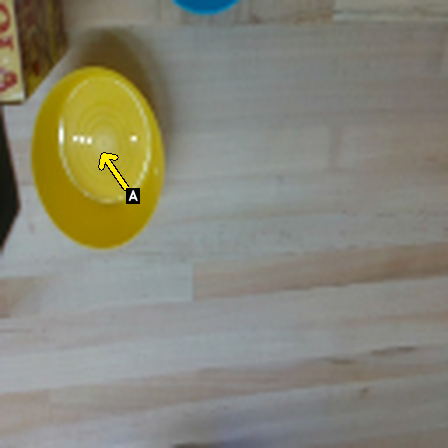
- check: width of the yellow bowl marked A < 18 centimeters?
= Yes
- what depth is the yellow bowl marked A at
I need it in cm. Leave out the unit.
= 42.0
